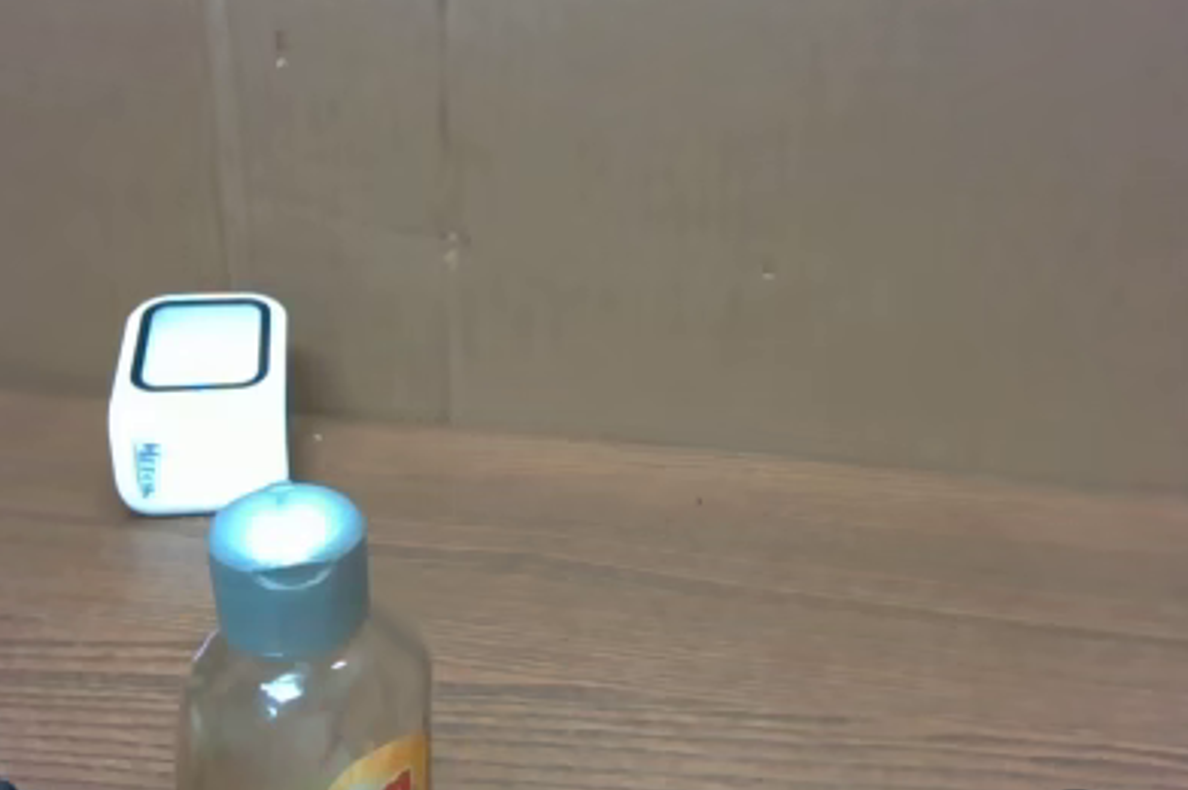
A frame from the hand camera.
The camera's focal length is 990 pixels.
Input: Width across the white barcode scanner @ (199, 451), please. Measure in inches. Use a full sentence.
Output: The real-world width of the white barcode scanner @ (199, 451) is close to 3.5 in.
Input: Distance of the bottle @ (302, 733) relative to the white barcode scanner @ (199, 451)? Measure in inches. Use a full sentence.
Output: Between the white barcode scanner @ (199, 451) and the bottle @ (302, 733), the distance is 13.8 in.
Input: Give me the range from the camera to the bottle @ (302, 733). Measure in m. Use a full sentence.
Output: The distance from the camera to the bottle @ (302, 733) is 0.198 m.
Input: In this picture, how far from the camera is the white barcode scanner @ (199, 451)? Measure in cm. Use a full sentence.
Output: In this image, the depth of the white barcode scanner @ (199, 451) is roughly 51.4 cm.
